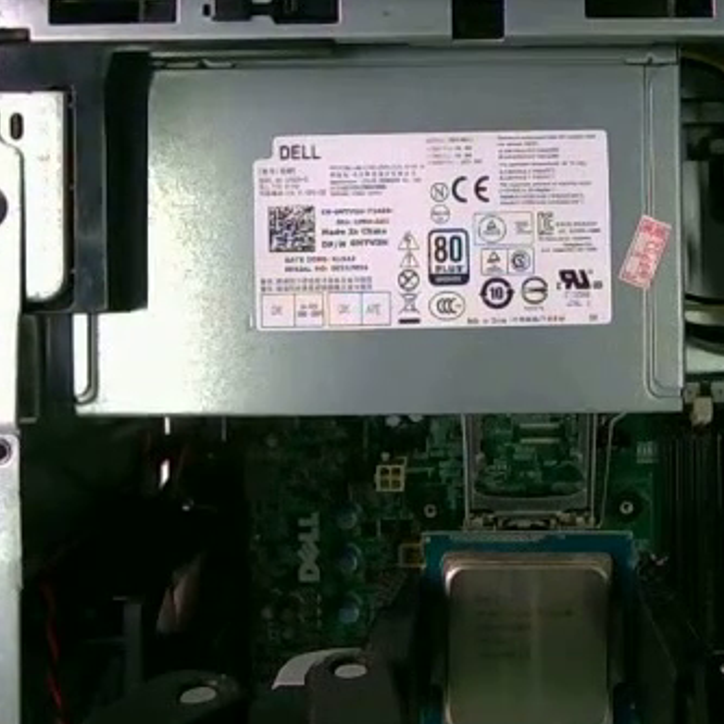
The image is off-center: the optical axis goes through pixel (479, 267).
What is the camera-relative position of the cpu, in inches, with the axes x right, y down, z forward? (0.3, 2.5, 5.7)
Find the grey power supply in the camera frame (x right, y down, z forward) and report its coordinates in inches. (-0.6, -0.3, 7.4)
